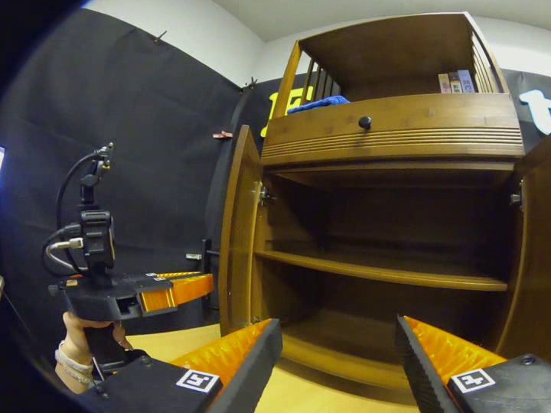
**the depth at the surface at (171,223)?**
1063 millimetres

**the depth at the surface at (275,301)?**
627 millimetres

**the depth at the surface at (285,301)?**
657 millimetres

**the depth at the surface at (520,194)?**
214 millimetres

